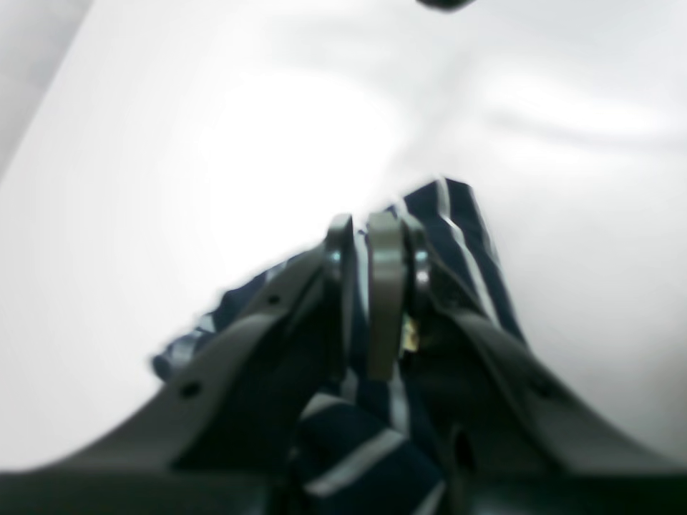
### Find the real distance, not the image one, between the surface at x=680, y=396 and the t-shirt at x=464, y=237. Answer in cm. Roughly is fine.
12

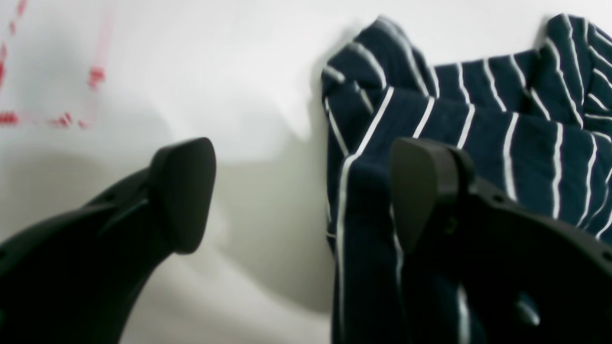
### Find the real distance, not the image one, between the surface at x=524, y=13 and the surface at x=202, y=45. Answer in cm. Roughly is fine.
28

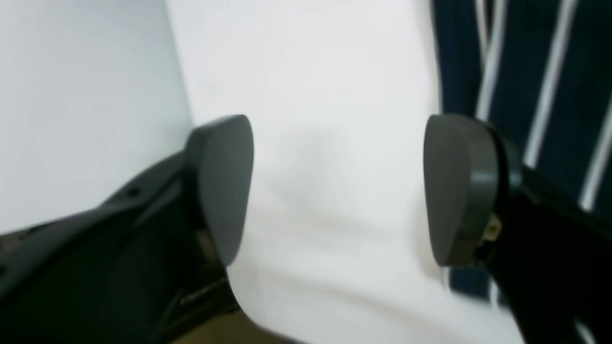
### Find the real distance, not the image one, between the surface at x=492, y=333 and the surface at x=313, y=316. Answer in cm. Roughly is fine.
17

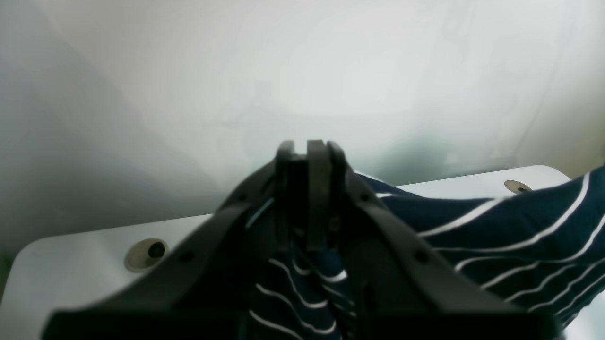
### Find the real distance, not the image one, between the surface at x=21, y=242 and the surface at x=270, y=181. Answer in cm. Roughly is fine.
74

